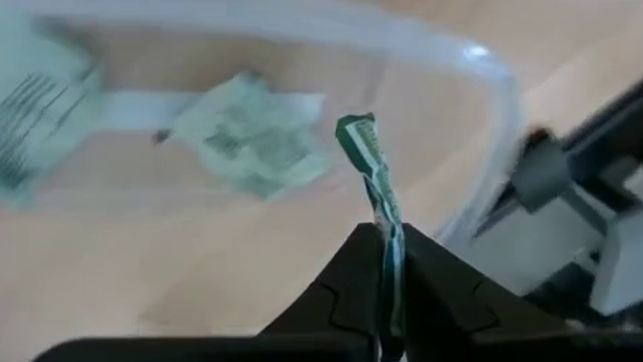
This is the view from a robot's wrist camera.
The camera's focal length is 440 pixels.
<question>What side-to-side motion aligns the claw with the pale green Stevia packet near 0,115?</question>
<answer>8.6 cm to the left.</answer>
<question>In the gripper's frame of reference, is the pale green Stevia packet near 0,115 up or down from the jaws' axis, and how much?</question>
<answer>3.1 cm up.</answer>
